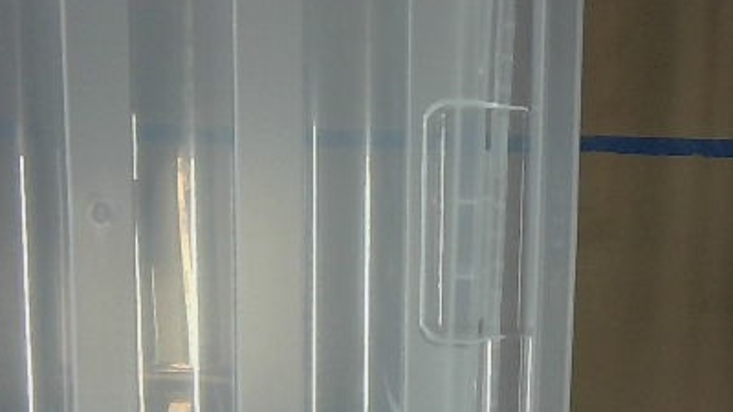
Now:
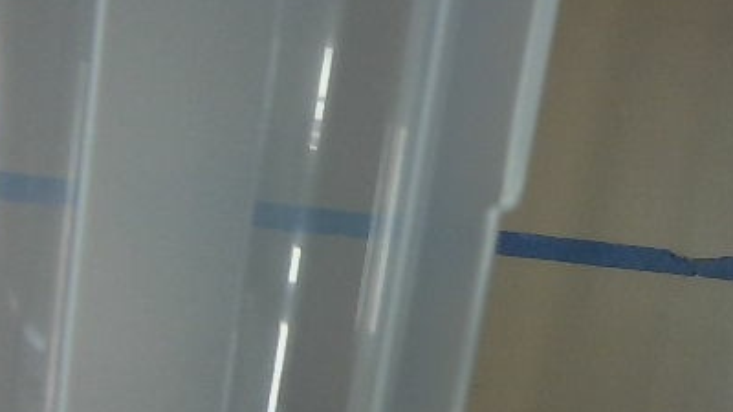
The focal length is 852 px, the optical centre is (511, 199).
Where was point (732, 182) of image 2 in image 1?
out of view
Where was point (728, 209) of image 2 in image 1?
out of view
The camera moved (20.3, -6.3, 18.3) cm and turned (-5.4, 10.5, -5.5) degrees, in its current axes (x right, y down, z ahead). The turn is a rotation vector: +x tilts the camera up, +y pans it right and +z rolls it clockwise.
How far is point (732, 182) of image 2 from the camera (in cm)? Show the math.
Same point in image 1: out of view, so can't triangulate
Estimated depth ≈ 34.2 cm
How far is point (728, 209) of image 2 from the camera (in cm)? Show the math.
Same point in image 1: out of view, so can't triangulate
Estimated depth ≈ 34.5 cm
